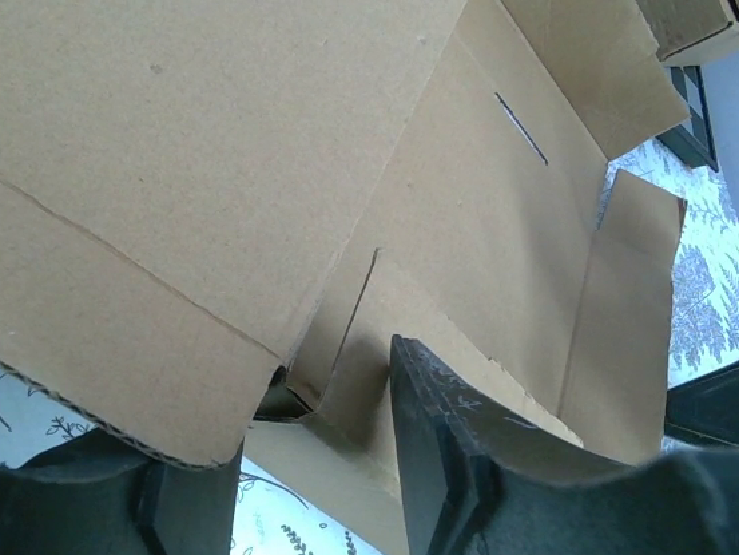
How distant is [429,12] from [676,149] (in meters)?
0.497

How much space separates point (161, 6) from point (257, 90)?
21mm

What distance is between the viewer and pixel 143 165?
9.0cm

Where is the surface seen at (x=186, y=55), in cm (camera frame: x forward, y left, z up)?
(9.7, 3.2, 3.8)

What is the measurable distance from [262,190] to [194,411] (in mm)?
39

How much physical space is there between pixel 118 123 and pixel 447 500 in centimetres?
7.5

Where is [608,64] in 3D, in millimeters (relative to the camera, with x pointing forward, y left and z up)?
(381, -155, 138)

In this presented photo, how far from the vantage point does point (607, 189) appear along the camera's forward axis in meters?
0.420

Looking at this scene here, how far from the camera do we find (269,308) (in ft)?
0.311

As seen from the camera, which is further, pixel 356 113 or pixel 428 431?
pixel 356 113

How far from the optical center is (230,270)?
93 millimetres

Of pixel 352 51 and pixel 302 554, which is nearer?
pixel 352 51

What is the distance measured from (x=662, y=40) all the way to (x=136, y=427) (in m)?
0.516

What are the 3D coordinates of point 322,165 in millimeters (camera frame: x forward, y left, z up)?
(105, 9, 21)

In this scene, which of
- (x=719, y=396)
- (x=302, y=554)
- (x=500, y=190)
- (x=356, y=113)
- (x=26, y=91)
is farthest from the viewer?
(x=500, y=190)

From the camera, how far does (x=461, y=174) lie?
0.299 meters

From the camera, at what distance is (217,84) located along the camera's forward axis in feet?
0.323

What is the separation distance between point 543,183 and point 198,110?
0.293 metres

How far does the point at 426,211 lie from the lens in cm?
27.3

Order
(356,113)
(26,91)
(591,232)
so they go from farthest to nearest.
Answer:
1. (591,232)
2. (356,113)
3. (26,91)

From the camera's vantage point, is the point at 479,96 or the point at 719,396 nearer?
the point at 719,396

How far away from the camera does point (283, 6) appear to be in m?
0.108

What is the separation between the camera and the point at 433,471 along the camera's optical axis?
3.35 inches
